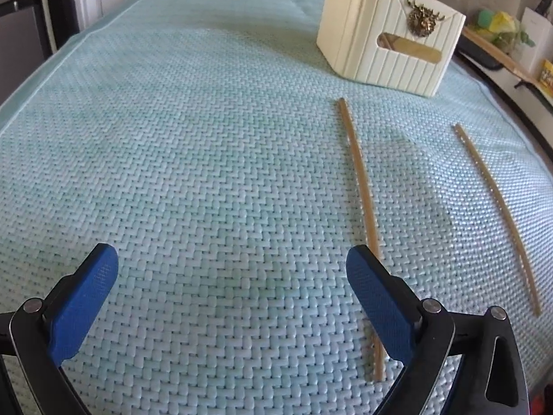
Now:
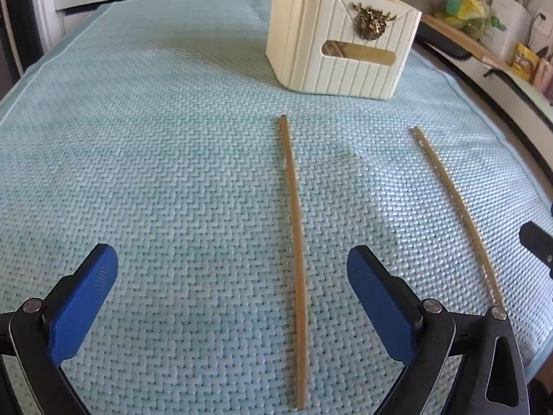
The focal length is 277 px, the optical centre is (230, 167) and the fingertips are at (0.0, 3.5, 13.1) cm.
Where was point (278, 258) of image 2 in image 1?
[350, 227]
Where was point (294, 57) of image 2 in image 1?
[351, 45]
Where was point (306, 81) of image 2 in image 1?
[359, 70]
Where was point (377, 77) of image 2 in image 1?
[423, 74]
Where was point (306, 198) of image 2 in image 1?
[369, 174]
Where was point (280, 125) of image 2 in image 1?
[339, 107]
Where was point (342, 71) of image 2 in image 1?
[393, 64]
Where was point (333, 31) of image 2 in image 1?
[388, 23]
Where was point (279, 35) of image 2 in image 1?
[334, 25]
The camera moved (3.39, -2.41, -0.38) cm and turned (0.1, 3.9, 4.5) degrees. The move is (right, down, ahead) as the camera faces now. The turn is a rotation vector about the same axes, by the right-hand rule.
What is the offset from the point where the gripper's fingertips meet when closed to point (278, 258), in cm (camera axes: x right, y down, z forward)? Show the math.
Same point in image 1: (350, 227)
Lens distortion: too large to triangulate
Depth by eye: about 15.6 cm
Right of the camera: about 2.8 cm
Down from the camera: about 5.4 cm
Offset = (right, down, depth) - fingertips = (2.8, 5.4, 15.6) - (0.0, 3.5, 13.1) = (2.8, 1.9, 2.5) cm
Between the fingers? no
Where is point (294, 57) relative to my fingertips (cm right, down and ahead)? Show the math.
Same point in image 1: (351, 45)
Lens distortion: too large to triangulate
Depth by eye: about 26.8 cm
Right of the camera: about 6.7 cm
Down from the camera: about -11.5 cm
Offset = (right, down, depth) - fingertips = (6.7, -11.5, 26.8) - (0.0, 3.5, 13.1) = (6.7, -15.0, 13.7) cm
Between the fingers? no
